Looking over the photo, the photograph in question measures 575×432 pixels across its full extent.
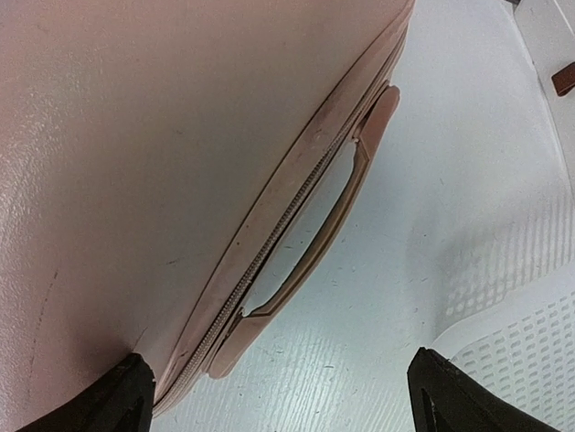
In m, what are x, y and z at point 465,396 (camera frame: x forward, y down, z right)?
(0.065, 0.048, 0.047)

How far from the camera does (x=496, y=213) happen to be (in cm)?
23.3

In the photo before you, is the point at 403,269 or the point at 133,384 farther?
the point at 403,269

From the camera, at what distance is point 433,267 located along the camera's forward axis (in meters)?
0.235

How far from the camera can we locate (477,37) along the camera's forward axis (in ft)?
0.855

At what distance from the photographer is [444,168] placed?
9.70 inches

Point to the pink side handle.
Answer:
(315,241)

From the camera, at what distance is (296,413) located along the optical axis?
0.232 meters

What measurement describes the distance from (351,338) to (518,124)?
0.254 metres

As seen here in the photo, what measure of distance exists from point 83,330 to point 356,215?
0.218 meters

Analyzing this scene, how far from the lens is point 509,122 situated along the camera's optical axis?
24.2 cm

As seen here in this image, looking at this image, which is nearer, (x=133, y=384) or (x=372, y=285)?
(x=133, y=384)

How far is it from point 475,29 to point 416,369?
0.348 m

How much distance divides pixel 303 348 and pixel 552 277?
0.234m

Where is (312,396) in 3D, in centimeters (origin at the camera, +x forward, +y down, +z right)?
(23.2, 15.0, 2.1)

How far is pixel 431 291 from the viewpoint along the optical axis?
232mm

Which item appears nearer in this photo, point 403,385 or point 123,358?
point 123,358

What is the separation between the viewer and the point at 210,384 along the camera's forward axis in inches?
9.72
